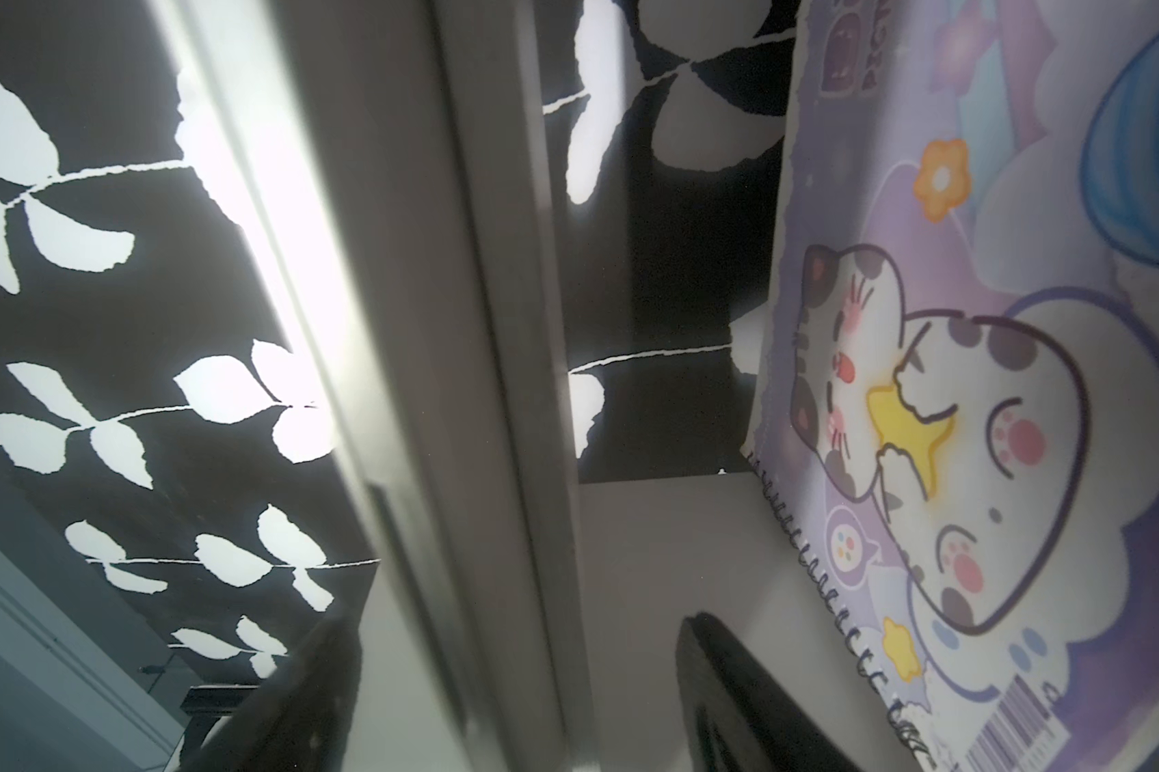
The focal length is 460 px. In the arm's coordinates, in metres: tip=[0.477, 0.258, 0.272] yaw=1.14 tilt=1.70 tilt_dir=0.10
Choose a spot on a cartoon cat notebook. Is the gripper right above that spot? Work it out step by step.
Cartoon cat notebook: pixel (962, 440)
Going straight down, the gripper lands: right of the picture
Error right in the picture ≈ 0.043 m (measured in the arm's xy plane; from this camera angle, the point appears left of the landing spot)
Error up in the picture ≈ -0.047 m
Picture right, in the arm's axes = (cos(yaw), sin(yaw)) = (cos(1.14), sin(1.14)) = (0.418, 0.909)
Picture up, in the arm's axes = (-sin(yaw), cos(yaw)) = (-0.909, 0.418)
Move = error right × picture right + error up × picture up = 0.043 × (0.418, 0.909) + (-0.047) × (-0.909, 0.418) = (0.061, 0.019) m
Goal = tip + move = (0.477, 0.258) + (0.061, 0.019) = (0.538, 0.277) m
Distance to move = √(0.061² + 0.019²) = 0.064 m
Lined up (within 0.02 m)? 0.064 ≥ 0.02, so no
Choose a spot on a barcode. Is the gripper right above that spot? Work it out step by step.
Barcode: pixel (1021, 739)
Going straight down, the gripper lands: right of the picture
Error right in the picture ≈ 0.073 m (measured in the arm's xy plane; from this camera angle, the point appears left of the landing spot)
Error up in the picture ≈ 0.018 m
Picture right, in the arm's axes = (cos(yaw), sin(yaw)) = (cos(1.14), sin(1.14)) = (0.418, 0.909)
Picture up, in the arm's axes = (-sin(yaw), cos(yaw)) = (-0.909, 0.418)
Move = error right × picture right + error up × picture up = 0.073 × (0.418, 0.909) + 0.018 × (-0.909, 0.418) = (0.014, 0.074) m
Goal = tip + move = (0.477, 0.258) + (0.014, 0.074) = (0.491, 0.332) m
Distance to move = √(0.014² + 0.074²) = 0.075 m
Lined up (within 0.02 m)? 0.075 ≥ 0.02, so no
